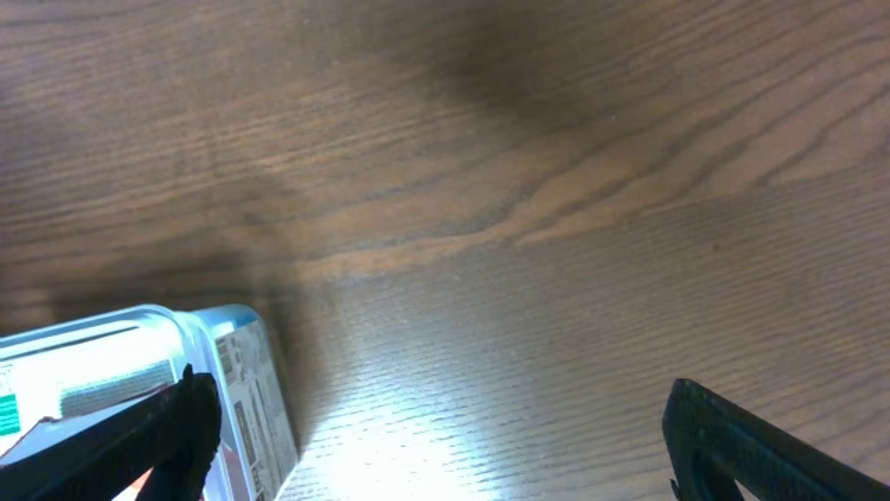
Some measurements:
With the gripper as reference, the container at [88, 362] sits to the left.
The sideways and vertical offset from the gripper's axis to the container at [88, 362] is 17 cm left and 7 cm down.
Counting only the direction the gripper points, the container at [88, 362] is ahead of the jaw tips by 10 cm.
